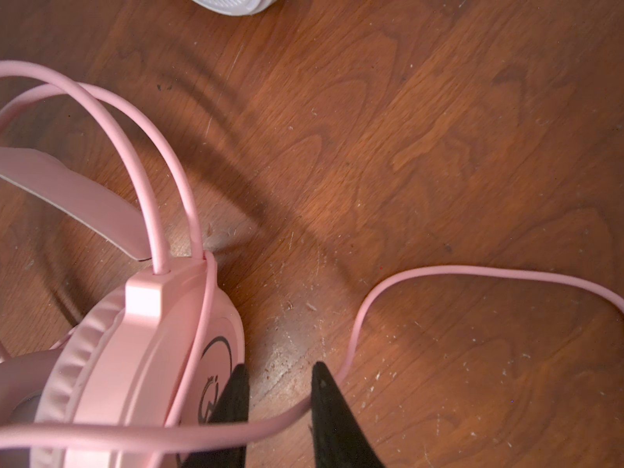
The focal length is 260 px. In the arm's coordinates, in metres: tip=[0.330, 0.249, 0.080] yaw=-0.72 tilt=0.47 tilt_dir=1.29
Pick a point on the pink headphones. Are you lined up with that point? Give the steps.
Pink headphones: at (124, 382)
Where the gripper would land: (300, 309)
Offset right in the picture ≈ -0.043 m
Offset up in the picture ≈ 0.008 m (as if seen from straight overhead; perspective puts the point's pixel below the landing spot)
Picture right, in the arm's axes = (cos(yaw), sin(yaw)) = (cos(-0.72), sin(-0.72)) = (0.752, -0.659)
Picture up, in the arm's axes = (-sin(yaw), cos(yaw)) = (0.659, 0.752)
Move = offset right × picture right + offset up × picture up = -0.043 × (0.752, -0.659) + 0.008 × (0.659, 0.752) = (-0.027, 0.034) m
Goal = tip + move = (0.330, 0.249) + (-0.027, 0.034) = (0.303, 0.283) m
Length of the move = √((-0.027)² + 0.034²) = 0.043 m
Lined up (within 0.02 m)? 0.043 ≥ 0.02, so no
